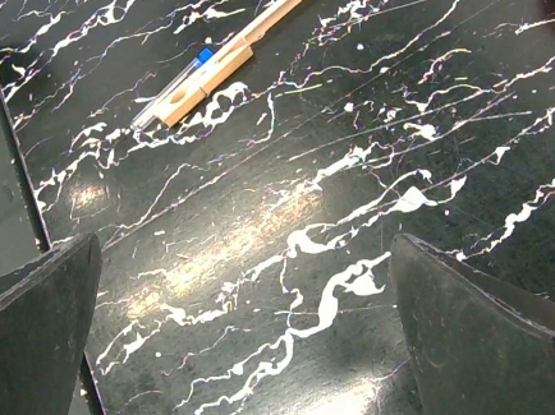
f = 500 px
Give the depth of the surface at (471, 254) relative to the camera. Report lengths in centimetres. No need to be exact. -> ~31 cm
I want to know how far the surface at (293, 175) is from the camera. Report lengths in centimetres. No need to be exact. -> ~35 cm
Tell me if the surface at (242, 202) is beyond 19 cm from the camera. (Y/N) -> Y
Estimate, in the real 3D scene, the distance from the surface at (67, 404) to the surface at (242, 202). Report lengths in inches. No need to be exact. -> ~10 in
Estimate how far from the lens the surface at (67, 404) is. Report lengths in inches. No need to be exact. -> ~5 in
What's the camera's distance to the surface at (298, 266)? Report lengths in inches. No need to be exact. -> ~13 in
